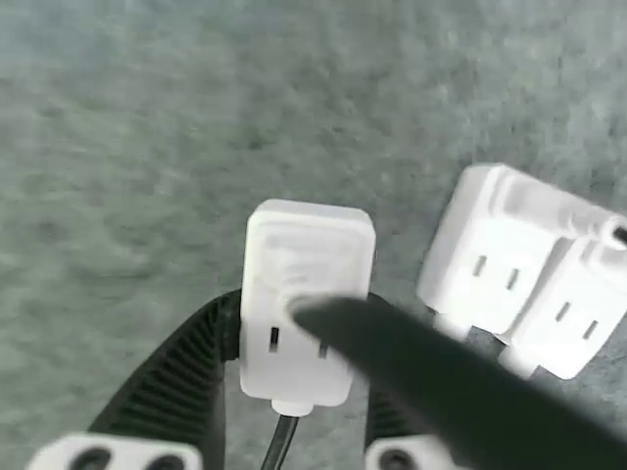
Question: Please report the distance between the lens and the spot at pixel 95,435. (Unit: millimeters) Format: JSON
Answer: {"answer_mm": 75}

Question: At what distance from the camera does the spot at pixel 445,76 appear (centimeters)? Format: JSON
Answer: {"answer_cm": 14.8}

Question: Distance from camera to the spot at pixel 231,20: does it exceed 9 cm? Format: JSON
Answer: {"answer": true}

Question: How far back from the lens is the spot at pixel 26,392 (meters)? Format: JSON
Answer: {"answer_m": 0.141}

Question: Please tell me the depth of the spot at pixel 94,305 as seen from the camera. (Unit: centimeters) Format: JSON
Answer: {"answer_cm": 14.1}

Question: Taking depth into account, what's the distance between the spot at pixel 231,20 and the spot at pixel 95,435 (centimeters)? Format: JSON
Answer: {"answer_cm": 11.9}

